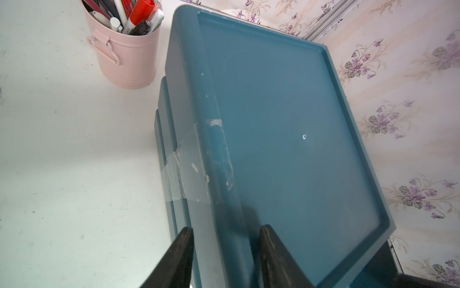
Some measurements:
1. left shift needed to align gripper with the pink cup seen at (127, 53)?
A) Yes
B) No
A
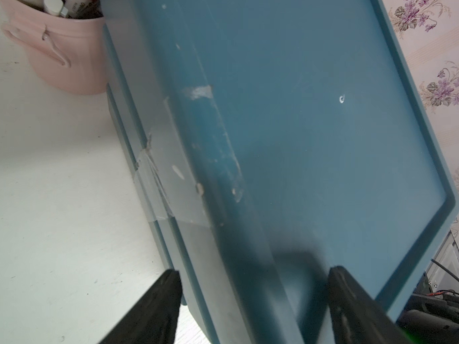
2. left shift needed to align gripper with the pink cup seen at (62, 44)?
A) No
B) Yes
B
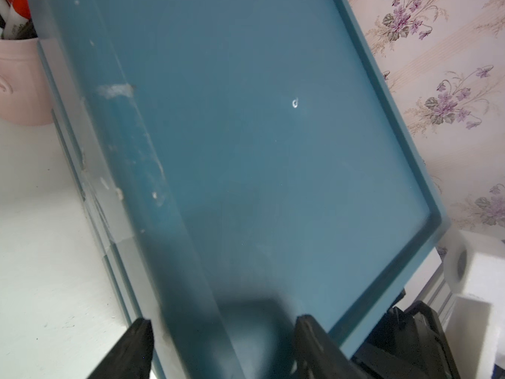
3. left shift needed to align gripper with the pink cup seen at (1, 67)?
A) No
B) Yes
B
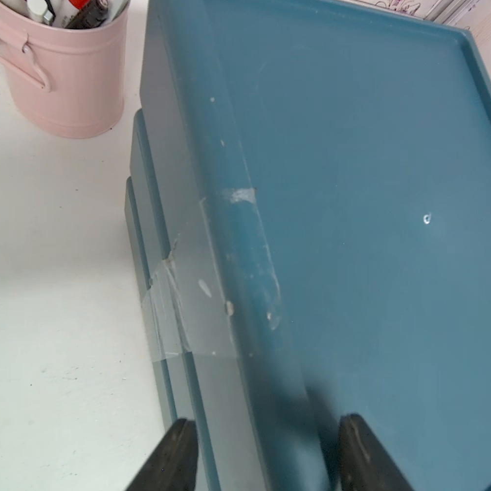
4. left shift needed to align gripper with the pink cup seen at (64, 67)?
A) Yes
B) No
A
